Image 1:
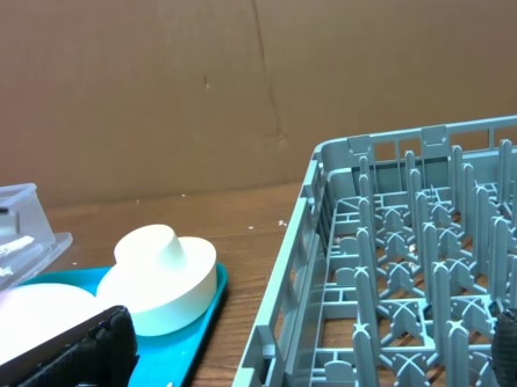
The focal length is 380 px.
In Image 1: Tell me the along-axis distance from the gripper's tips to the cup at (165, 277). Approx. 20.7 cm.
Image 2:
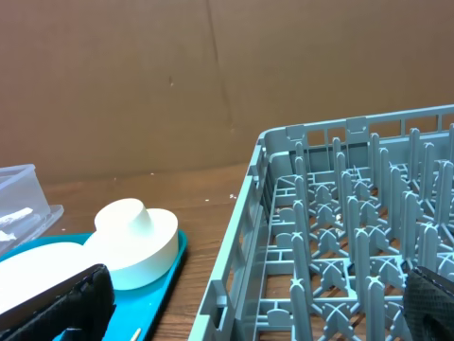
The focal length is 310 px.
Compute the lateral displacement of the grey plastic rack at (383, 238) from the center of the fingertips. 14.5 cm to the right.
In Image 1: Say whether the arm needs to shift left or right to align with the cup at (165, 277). Left.
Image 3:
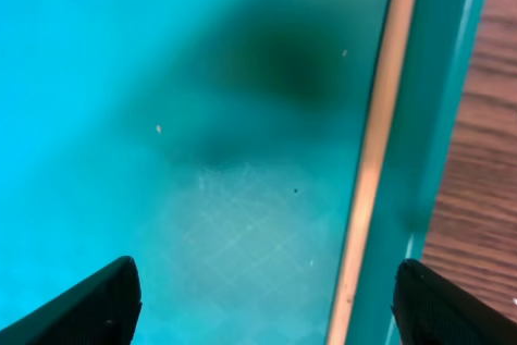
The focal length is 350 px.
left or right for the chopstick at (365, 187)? Right.
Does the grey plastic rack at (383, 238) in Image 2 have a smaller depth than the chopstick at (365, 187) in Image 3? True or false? False.
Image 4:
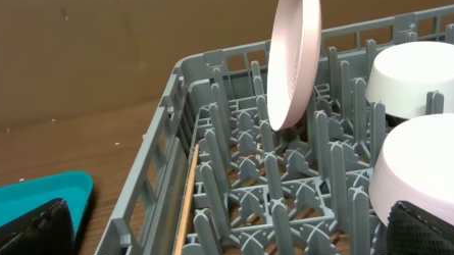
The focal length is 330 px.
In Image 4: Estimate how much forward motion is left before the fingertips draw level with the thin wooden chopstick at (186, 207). Approx. 18.4 cm.
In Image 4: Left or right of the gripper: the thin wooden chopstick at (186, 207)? Left.
